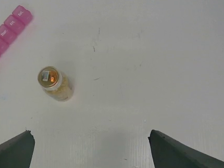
**Question:** Is the pills near x=62, y=91 inside 60 centimetres of the manipulator's finger tips? Reply YES or NO.
**Answer:** YES

